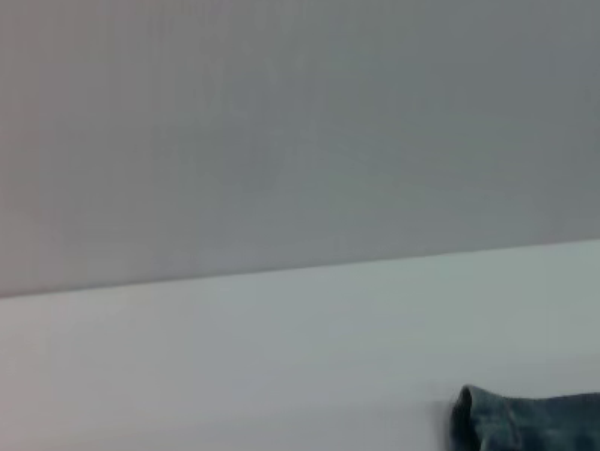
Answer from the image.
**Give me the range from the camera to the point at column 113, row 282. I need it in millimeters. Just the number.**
422

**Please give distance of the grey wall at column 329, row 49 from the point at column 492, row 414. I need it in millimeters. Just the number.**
169

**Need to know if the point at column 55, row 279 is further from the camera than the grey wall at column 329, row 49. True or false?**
true

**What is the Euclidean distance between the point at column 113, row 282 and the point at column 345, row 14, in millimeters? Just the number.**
170

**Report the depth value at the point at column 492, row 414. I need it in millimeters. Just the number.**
391

